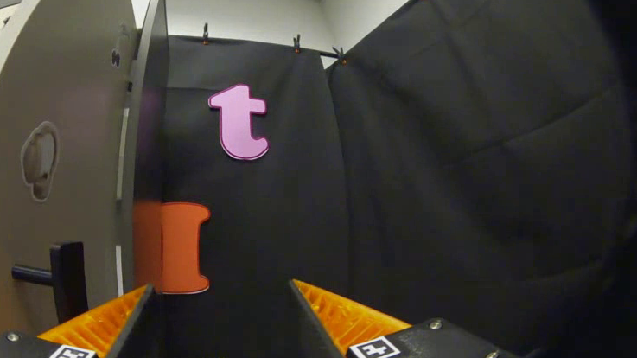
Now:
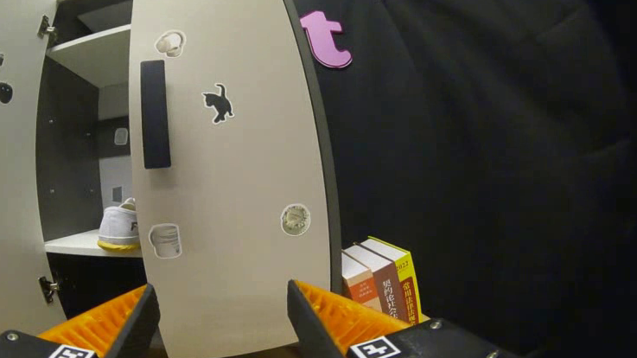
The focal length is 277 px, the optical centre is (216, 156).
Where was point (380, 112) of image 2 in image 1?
[287, 215]
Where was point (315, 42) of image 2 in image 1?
[226, 126]
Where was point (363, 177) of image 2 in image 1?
[251, 286]
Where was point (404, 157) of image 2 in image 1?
[306, 267]
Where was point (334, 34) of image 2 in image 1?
[254, 116]
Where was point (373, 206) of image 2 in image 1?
[259, 315]
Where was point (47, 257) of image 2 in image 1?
out of view
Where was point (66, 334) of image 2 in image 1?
on the gripper
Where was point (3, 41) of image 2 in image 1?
out of view
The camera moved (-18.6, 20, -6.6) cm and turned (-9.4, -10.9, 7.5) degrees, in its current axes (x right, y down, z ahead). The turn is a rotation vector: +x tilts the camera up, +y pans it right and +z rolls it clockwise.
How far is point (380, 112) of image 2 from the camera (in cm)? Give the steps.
Match in image 1: (287, 215)
Lens distortion: too large to triangulate
Depth by eye ≈ 80.9 cm
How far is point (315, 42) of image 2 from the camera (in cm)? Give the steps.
Match in image 1: (226, 126)
Lens distortion: too large to triangulate
Depth by eye ≈ 86.4 cm
